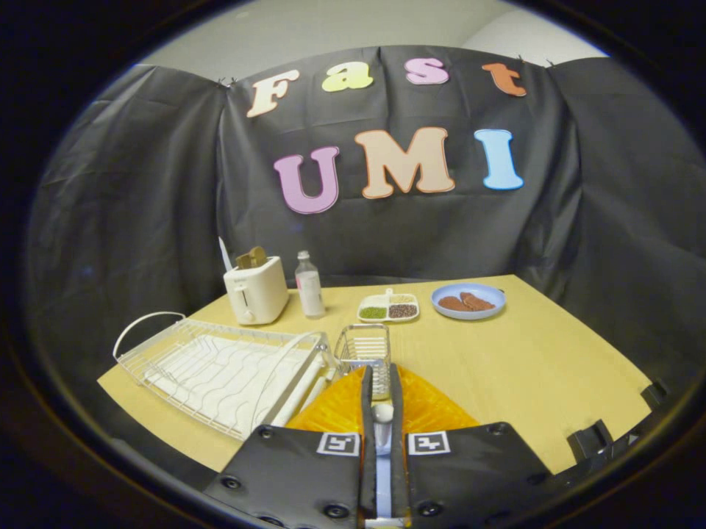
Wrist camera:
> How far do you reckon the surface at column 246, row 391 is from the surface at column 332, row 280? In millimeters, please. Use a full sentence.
A straight line from the surface at column 246, row 391 to the surface at column 332, row 280 would be 710 millimeters long.
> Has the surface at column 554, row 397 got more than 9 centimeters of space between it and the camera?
yes
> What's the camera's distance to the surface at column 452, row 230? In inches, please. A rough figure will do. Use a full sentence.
Measured from the camera, the surface at column 452, row 230 is 34 inches away.
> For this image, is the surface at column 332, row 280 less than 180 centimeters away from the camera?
yes
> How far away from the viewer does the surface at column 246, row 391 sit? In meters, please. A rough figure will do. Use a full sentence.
The distance from the camera to the surface at column 246, row 391 is 0.33 meters.
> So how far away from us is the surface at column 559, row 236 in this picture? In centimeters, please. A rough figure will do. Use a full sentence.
The surface at column 559, row 236 lies at roughly 72 centimeters from the camera.
